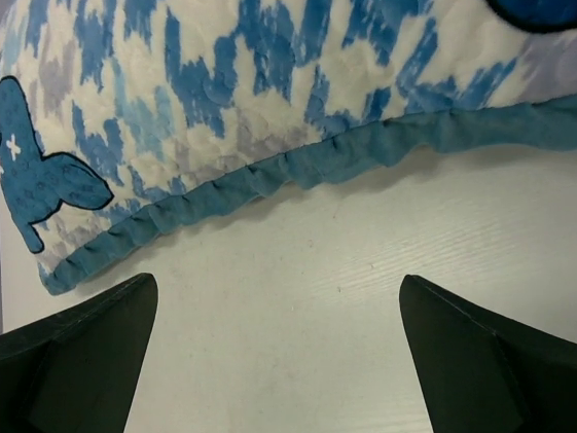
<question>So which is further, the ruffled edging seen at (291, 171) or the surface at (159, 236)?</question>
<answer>the surface at (159, 236)</answer>
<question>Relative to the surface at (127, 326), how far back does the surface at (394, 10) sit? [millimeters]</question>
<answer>101 mm</answer>
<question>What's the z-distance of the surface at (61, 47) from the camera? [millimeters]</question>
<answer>350 mm</answer>
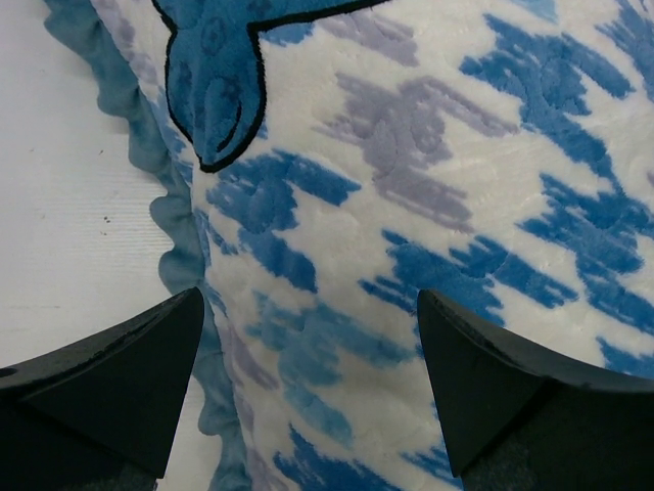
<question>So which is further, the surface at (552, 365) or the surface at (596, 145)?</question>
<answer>the surface at (596, 145)</answer>
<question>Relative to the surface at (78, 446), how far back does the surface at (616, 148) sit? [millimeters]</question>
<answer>110 mm</answer>
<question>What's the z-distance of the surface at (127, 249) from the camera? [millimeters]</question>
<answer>306 mm</answer>
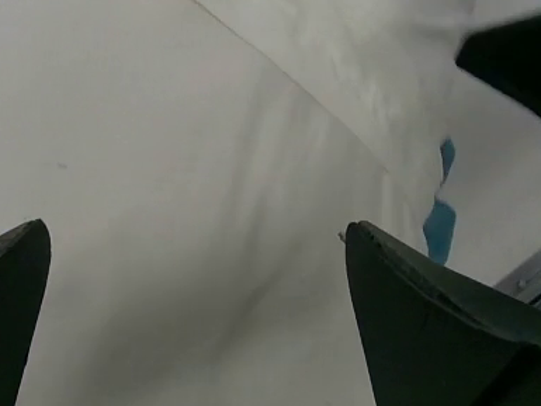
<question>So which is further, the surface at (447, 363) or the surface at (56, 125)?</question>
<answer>the surface at (56, 125)</answer>
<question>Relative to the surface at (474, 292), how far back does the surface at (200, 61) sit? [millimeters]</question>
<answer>149 mm</answer>
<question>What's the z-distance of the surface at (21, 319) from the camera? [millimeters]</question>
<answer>127 mm</answer>
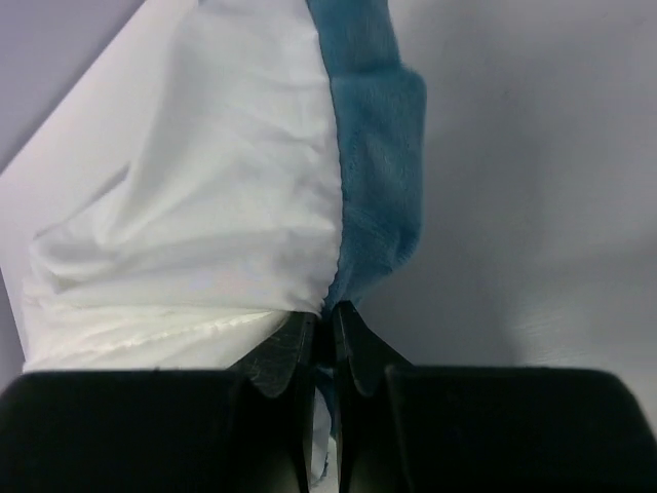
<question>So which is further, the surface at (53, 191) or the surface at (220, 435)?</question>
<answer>the surface at (53, 191)</answer>
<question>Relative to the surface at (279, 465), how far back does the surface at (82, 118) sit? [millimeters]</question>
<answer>537 mm</answer>
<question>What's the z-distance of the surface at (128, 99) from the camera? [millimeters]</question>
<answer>540 mm</answer>
